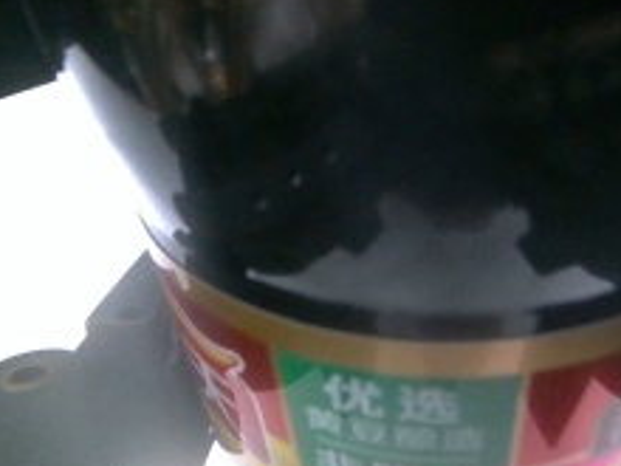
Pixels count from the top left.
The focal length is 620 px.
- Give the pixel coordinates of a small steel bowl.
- I can't see the small steel bowl here.
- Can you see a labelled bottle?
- yep
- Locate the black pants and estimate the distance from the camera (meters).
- I'd need a view that shows the black pants, and this one doesn't.
